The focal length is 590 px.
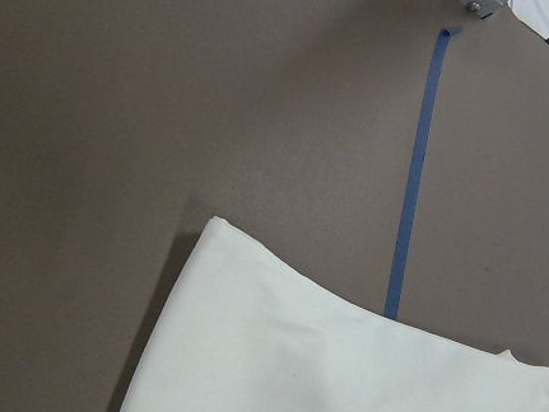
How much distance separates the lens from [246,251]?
0.305 m

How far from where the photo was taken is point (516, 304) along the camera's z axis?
0.400 meters

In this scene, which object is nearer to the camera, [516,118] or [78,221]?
[78,221]

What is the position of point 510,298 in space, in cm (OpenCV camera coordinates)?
(16.0, 6.3, 39.7)

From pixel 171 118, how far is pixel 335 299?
13.2 centimetres

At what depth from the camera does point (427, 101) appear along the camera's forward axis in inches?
15.61

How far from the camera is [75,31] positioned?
0.288 meters

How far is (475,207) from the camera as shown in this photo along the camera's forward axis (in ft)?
1.308

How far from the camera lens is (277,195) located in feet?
1.064

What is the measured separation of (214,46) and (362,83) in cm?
10.0

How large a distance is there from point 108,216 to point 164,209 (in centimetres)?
2.7

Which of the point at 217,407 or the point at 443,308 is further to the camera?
the point at 443,308

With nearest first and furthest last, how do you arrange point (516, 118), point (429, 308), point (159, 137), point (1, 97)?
1. point (1, 97)
2. point (159, 137)
3. point (429, 308)
4. point (516, 118)

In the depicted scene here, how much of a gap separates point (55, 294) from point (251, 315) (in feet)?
0.304

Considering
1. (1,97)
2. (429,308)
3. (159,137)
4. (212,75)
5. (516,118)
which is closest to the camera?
(1,97)

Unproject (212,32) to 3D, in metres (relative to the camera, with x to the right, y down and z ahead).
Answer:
(-0.034, -0.095, 0.325)

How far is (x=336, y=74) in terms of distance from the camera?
1.188ft

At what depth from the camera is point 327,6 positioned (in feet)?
1.214

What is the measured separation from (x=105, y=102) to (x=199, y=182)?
0.059 m

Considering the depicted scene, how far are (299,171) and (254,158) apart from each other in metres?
0.029

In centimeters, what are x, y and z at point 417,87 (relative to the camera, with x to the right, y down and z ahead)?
(9.7, -8.1, 39.5)

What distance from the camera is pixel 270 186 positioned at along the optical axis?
323mm
